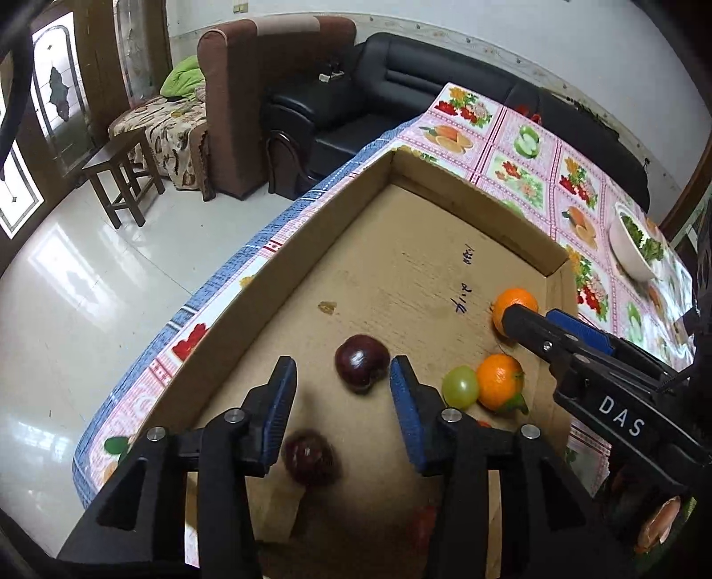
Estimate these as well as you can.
[INFO] farther target (the shallow cardboard box at pixel (401,250), the green fruit at pixel (461,386)): The shallow cardboard box
[INFO] the dark plum at pixel (361,363) width: 2.9 cm
[INFO] further back: the brown armchair at pixel (240,89) or the black sofa at pixel (401,76): The black sofa
